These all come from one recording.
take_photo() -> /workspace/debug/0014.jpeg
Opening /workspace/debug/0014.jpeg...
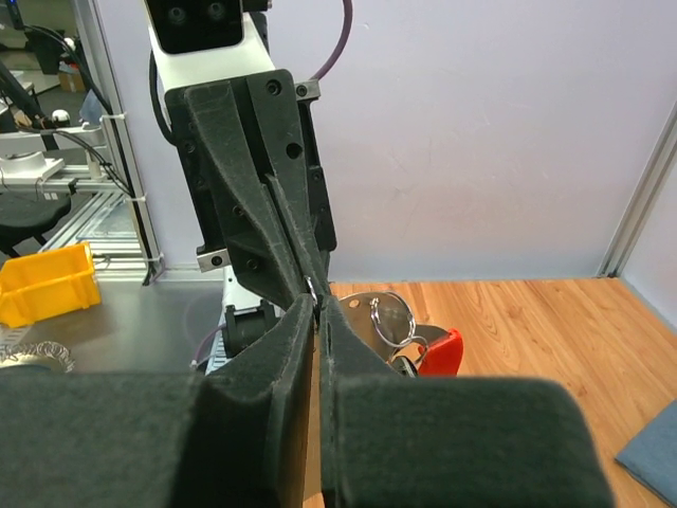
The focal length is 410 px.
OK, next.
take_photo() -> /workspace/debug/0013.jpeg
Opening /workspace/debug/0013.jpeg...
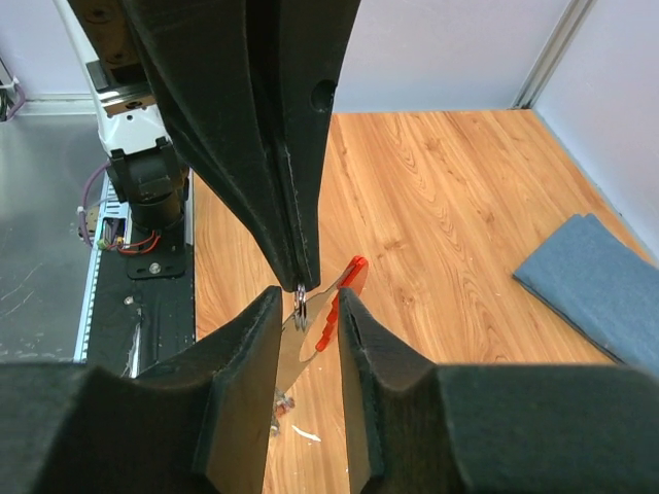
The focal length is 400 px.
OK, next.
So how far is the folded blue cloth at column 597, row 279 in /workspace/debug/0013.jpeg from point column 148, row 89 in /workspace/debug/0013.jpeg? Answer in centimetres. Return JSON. {"result_cm": 65}
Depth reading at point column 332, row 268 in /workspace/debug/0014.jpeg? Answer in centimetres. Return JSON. {"result_cm": 92}
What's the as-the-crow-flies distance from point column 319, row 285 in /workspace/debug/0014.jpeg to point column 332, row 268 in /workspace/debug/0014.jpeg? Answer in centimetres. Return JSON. {"result_cm": 76}
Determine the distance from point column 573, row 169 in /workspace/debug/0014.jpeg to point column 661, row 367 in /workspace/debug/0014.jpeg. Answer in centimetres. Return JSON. {"result_cm": 39}
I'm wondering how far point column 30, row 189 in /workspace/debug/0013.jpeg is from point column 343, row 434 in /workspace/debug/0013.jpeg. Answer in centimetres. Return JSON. {"result_cm": 55}
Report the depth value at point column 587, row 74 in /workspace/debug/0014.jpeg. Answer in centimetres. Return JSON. {"result_cm": 72}
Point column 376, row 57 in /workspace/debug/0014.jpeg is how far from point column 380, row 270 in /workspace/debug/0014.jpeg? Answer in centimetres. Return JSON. {"result_cm": 44}
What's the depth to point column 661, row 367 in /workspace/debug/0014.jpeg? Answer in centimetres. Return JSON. {"result_cm": 68}
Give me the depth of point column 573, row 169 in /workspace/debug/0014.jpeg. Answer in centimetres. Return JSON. {"result_cm": 81}
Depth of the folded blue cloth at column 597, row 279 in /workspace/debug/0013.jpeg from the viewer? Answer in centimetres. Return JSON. {"result_cm": 58}
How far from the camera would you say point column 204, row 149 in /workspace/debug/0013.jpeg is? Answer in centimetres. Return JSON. {"result_cm": 14}
